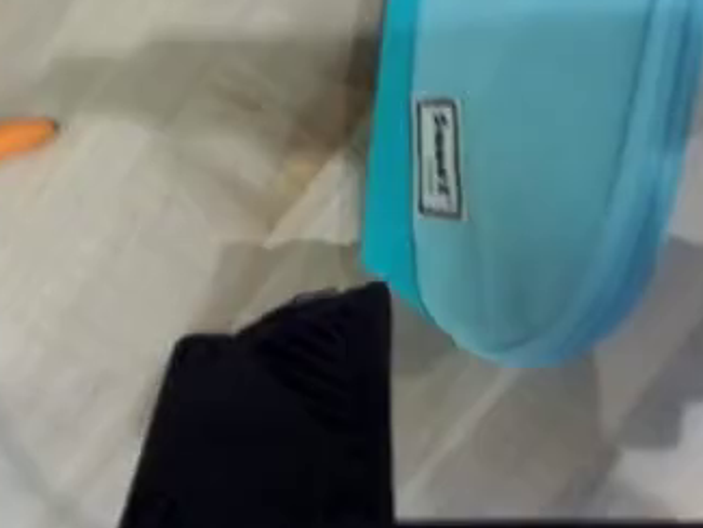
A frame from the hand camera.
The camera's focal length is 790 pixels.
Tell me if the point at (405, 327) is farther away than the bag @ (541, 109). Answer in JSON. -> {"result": true}
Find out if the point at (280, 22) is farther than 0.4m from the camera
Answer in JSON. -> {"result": false}
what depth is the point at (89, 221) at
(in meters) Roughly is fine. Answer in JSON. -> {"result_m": 0.26}
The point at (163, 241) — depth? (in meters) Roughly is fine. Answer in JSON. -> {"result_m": 0.26}
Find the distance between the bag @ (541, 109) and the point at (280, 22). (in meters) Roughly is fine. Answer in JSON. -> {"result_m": 0.10}
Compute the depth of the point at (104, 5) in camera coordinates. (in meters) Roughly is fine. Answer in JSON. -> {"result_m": 0.25}
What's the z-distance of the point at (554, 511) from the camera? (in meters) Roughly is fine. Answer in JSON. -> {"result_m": 0.28}
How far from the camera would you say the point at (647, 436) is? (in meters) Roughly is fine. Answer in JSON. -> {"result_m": 0.28}
